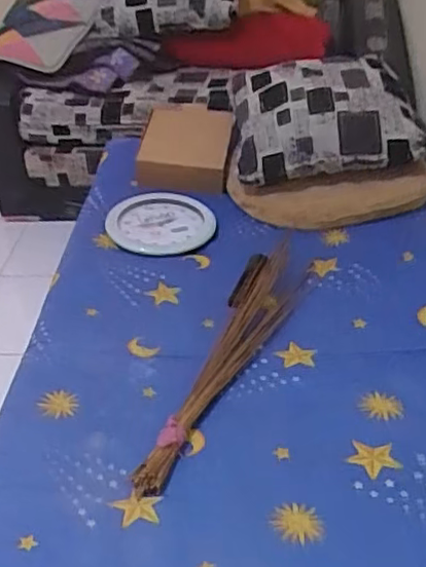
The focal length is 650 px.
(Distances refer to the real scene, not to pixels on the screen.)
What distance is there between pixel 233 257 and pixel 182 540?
2.683 ft

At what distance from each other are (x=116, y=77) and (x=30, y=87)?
0.26 metres

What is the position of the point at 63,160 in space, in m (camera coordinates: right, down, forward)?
(-0.472, -0.387, 2.022)

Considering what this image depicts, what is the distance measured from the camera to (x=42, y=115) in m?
1.95

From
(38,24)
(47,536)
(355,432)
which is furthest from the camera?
(38,24)

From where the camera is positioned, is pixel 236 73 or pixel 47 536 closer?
pixel 47 536

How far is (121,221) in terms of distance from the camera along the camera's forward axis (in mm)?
1633

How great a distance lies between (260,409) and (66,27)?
133.2 cm

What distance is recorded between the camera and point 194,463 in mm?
1043

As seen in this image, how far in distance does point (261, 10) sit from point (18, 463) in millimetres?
1551

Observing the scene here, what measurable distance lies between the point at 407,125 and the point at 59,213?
111.9 cm

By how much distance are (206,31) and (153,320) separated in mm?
1012

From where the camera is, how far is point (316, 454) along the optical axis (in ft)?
3.48

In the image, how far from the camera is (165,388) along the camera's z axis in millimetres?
1209

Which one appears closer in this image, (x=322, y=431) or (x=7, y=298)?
(x=322, y=431)

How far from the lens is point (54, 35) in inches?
73.61

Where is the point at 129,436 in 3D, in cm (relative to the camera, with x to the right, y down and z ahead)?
(-14.4, 26.3, 109.4)

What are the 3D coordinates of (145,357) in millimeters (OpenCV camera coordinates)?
(-137, 151, 1297)

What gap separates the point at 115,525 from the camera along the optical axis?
0.95 metres

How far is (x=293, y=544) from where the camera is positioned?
2.996ft

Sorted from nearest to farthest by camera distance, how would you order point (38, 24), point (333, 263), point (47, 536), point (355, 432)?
point (47, 536) < point (355, 432) < point (333, 263) < point (38, 24)

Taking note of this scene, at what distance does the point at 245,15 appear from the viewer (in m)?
2.01

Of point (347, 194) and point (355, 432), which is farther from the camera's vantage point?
point (347, 194)
